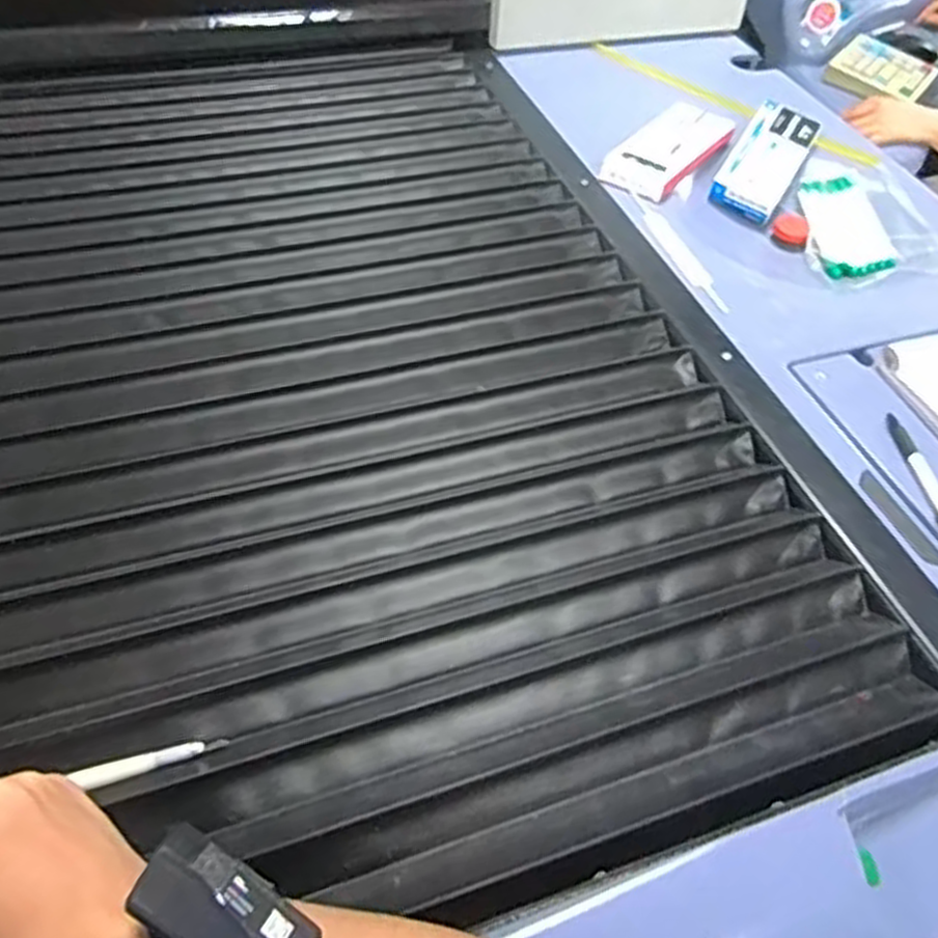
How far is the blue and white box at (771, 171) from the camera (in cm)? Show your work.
Endpoints: (795, 111), (734, 213)
Actual size: about 12.9 cm
Size in the image = sqrt((795 - 734)^2 + (213 - 111)^2) = 119 px
Focal length: about 810 px
Depth = focal length * actual size / size in the image = 810 * 12.9 / 119 = 87.8 cm
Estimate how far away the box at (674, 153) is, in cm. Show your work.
Endpoints: (597, 177), (734, 122)
Actual size: about 15.8 cm
Size in the image = sqrt((734 - 597)^2 + (177 - 122)^2) = 148 px
Depth = focal length * actual size / size in the image = 810 * 15.8 / 148 = 86.5 cm
